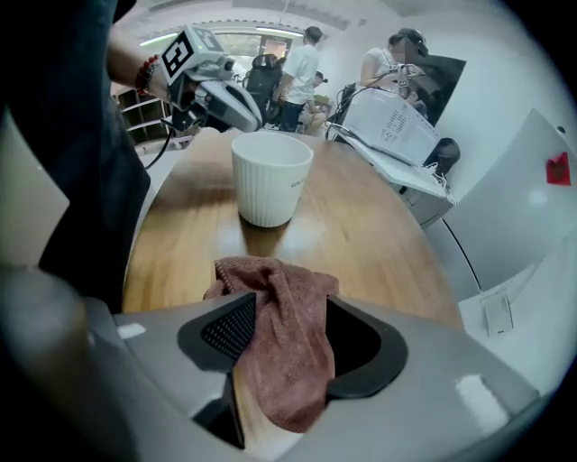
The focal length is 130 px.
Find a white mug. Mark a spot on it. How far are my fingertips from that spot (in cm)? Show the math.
Where the fingertips would meet: pixel (281, 292), depth ≈ 10.7 cm
White mug: pixel (277, 187), depth ≈ 14.3 cm
Ahead = object depth - fingertip depth = 14.3 - 10.7 = 3.6 cm
Right of the fingertips ≈ -0.7 cm
Down from the fingertips ≈ -9.8 cm
Straight-line distance = √(ahead² + right² + down²) = √(3.6² + (-0.7)² + (-9.8)²) = 10.5 cm
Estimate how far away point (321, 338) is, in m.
0.120
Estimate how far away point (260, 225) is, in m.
0.188
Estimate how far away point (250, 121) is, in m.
0.153
